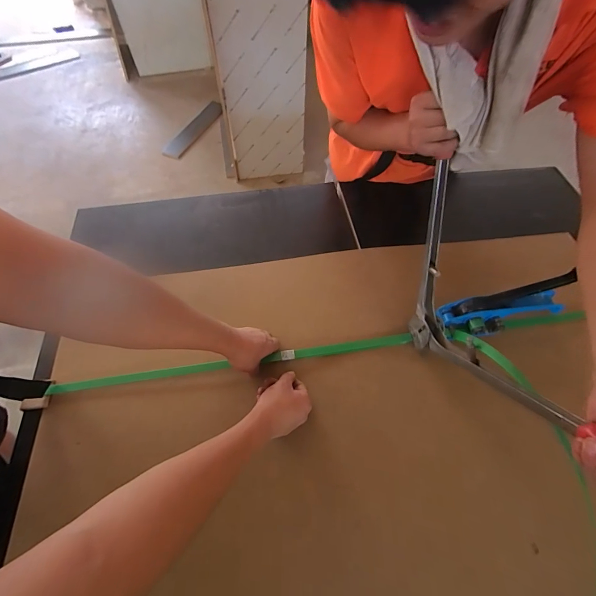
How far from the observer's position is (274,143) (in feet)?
5.83

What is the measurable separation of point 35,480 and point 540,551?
0.79m

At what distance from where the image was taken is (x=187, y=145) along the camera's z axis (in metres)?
2.09

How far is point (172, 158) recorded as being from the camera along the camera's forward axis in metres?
2.04

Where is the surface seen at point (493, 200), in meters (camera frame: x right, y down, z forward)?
(0.571, -0.284, 0.932)

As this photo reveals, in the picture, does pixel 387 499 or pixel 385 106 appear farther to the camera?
pixel 385 106

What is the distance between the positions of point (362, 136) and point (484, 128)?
23.7cm

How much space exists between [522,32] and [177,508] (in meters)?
0.63

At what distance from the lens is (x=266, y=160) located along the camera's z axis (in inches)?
72.94

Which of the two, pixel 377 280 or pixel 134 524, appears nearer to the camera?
pixel 134 524

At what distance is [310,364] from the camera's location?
613 millimetres

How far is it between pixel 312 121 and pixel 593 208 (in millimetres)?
1558

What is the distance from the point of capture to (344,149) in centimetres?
83.7

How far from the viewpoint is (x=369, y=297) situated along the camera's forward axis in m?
0.69

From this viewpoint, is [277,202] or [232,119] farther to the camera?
[232,119]

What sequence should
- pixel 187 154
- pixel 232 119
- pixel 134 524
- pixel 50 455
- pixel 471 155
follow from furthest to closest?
1. pixel 187 154
2. pixel 232 119
3. pixel 50 455
4. pixel 471 155
5. pixel 134 524

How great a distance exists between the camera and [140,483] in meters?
0.35

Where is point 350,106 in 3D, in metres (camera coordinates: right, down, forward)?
(0.097, -0.359, 0.596)

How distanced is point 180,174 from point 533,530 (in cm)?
216.1

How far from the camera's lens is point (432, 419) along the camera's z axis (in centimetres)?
57.7

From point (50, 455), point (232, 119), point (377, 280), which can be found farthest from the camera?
point (232, 119)

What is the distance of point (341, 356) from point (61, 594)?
19.01 inches

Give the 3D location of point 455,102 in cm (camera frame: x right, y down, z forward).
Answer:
(19.8, -24.6, 40.2)
